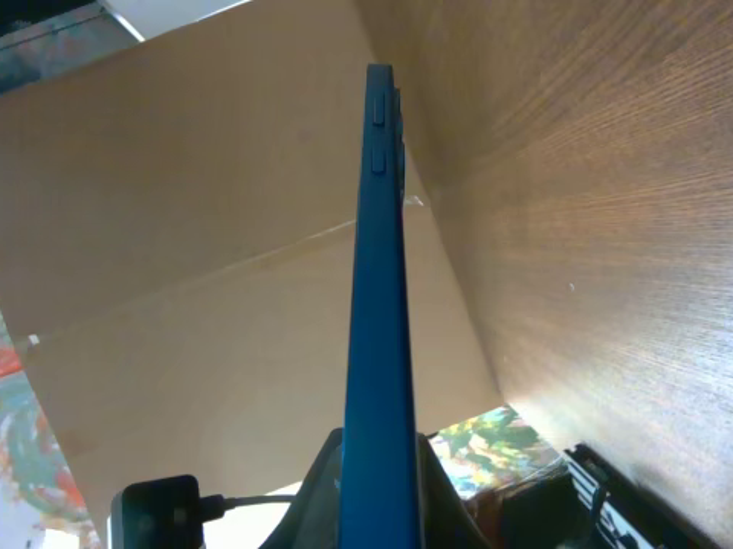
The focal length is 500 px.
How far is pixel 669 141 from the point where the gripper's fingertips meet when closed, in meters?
0.223

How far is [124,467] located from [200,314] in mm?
318

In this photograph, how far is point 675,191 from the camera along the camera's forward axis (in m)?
0.241

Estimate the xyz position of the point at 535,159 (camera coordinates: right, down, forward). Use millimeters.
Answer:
(135, -92, 389)

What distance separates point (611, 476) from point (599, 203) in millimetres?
303

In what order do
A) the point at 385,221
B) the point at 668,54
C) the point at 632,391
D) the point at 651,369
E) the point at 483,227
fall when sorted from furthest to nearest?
1. the point at 483,227
2. the point at 632,391
3. the point at 651,369
4. the point at 668,54
5. the point at 385,221

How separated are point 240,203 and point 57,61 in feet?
1.411

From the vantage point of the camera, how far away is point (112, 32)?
901mm

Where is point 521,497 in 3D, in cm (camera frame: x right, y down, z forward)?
(17.7, 25.5, 55.5)

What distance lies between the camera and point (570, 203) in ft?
1.171

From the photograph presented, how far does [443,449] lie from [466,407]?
227.3cm

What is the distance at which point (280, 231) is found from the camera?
883mm

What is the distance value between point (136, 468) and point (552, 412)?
0.742 metres

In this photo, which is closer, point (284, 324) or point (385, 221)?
point (385, 221)

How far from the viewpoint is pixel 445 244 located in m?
0.883

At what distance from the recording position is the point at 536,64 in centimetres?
33.3

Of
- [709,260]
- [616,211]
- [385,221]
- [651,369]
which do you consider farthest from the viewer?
[651,369]

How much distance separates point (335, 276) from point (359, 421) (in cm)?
81.9

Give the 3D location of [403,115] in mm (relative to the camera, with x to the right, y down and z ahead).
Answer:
(63, -264, 817)

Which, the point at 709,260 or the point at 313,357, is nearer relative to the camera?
the point at 709,260

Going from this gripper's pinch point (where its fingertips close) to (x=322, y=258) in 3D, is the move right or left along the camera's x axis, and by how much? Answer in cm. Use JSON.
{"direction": "left", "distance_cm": 8.0}

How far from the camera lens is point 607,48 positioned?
0.833ft

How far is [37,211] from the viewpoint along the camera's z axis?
2.950 feet

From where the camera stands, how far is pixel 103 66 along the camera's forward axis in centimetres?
87.5

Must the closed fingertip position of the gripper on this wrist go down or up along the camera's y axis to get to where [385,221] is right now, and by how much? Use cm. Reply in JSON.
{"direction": "up", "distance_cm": 4.5}

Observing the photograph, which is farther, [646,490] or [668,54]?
[646,490]

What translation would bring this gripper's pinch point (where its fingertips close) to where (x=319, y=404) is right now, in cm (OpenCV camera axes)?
(-8.7, 20.1, 80.7)
